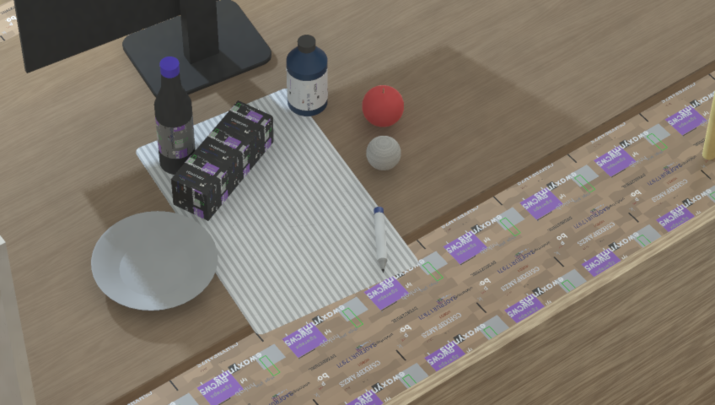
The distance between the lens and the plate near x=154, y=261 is 3.37 metres.
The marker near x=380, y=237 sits 3.39 metres from the camera.
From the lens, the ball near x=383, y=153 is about 3.46 metres away.
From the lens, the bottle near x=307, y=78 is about 3.50 metres away.
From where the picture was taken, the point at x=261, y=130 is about 3.47 metres away.
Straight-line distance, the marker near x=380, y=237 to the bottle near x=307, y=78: 0.31 metres.
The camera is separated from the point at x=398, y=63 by 3.65 metres.
